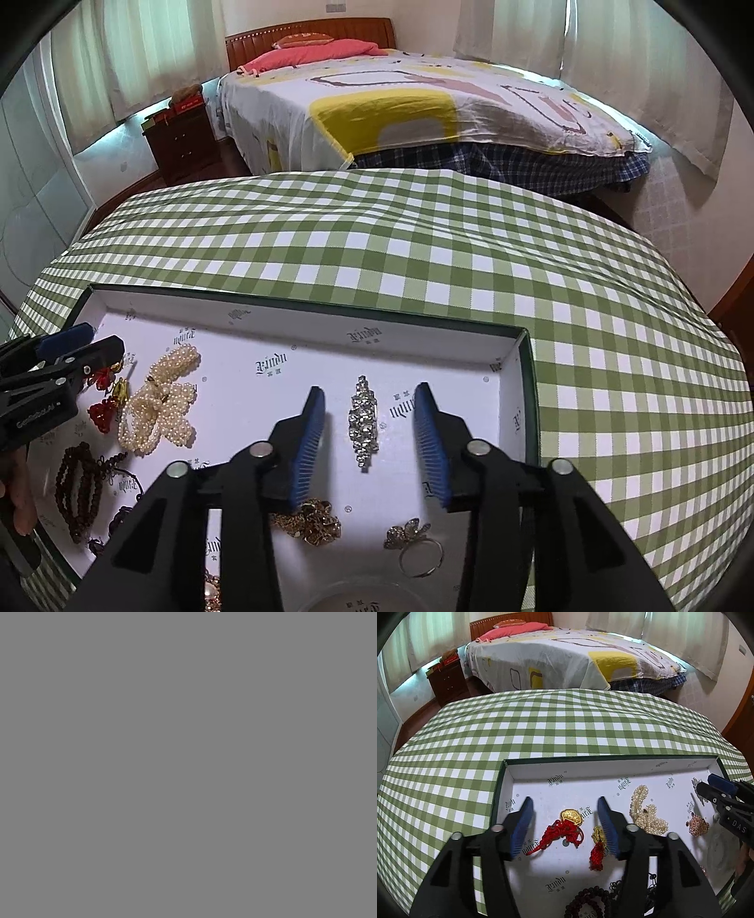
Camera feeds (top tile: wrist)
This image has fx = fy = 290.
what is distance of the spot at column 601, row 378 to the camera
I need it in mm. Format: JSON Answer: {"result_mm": 138}
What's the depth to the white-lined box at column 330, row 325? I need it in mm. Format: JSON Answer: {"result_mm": 144}
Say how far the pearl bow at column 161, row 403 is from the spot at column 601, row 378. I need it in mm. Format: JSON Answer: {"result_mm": 272}
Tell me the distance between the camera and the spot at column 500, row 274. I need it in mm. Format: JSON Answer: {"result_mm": 178}
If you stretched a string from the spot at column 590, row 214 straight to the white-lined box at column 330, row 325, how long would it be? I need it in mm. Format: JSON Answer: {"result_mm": 356}
